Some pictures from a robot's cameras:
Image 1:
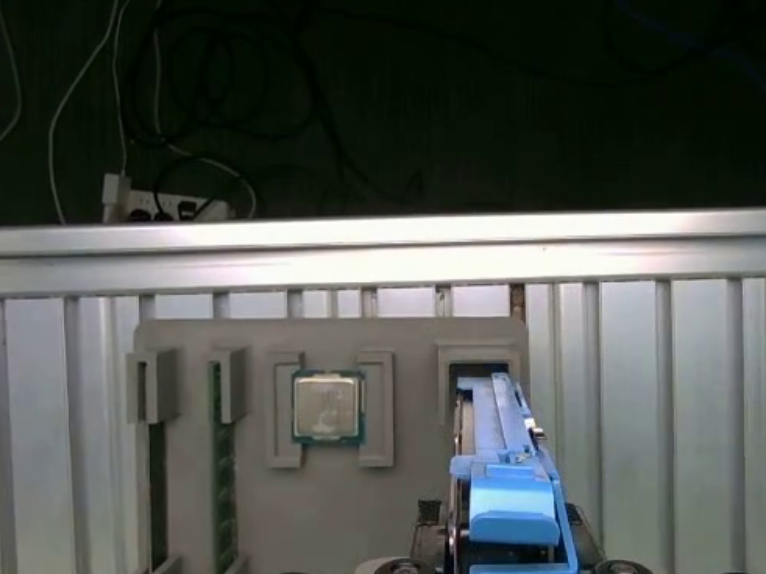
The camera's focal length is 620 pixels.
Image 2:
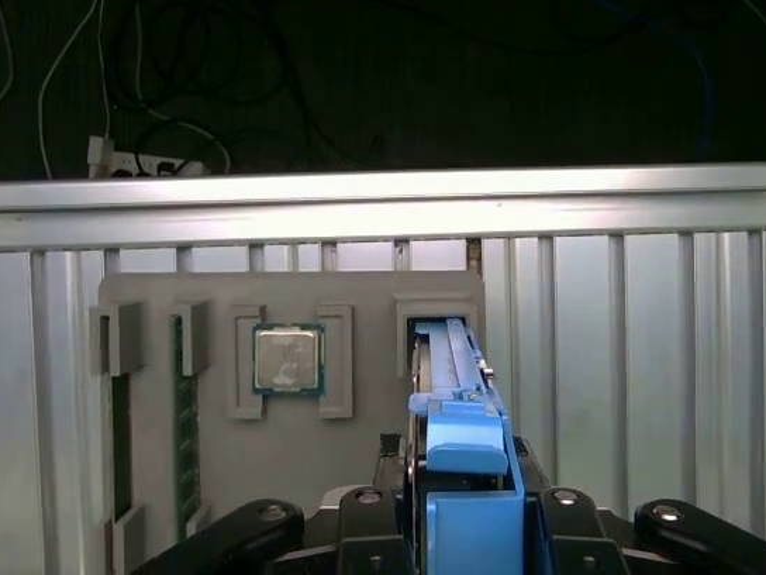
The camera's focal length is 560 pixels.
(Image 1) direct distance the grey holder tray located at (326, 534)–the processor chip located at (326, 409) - 7.0 cm
